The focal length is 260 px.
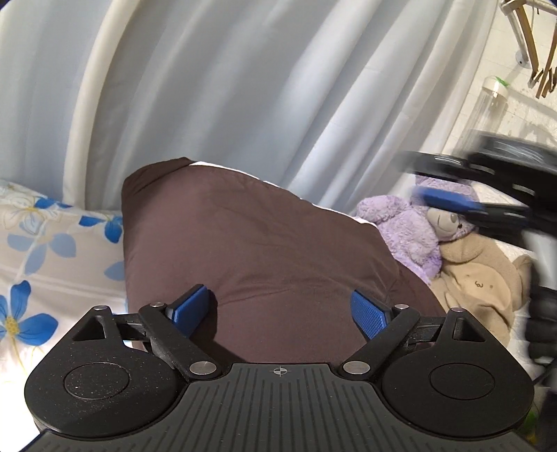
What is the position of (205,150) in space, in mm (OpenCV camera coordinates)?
(-130, -145, 439)

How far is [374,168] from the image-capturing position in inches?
24.16

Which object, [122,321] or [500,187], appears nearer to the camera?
[122,321]

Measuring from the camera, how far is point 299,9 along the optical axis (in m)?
0.323

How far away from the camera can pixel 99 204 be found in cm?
40.7

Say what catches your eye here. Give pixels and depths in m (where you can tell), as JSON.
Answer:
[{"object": "purple plush bear", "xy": [407, 232], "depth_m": 0.535}, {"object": "brown garment", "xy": [264, 256]}, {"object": "beige plush toy", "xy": [476, 278]}]

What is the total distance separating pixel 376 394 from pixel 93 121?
1.410 ft

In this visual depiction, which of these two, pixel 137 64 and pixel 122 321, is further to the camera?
pixel 137 64

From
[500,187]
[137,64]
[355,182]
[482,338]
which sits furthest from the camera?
[355,182]

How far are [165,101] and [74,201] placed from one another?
9.67 inches

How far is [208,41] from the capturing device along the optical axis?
1.022ft

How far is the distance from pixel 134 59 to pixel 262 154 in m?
0.300

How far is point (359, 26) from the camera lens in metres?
0.370

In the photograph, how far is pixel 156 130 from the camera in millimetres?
376

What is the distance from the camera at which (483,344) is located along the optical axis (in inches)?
2.26

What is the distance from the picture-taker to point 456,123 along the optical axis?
60.0 cm

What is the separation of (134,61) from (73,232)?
0.259 m

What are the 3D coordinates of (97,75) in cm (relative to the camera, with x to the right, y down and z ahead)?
(-24.6, -21.2, 24.4)
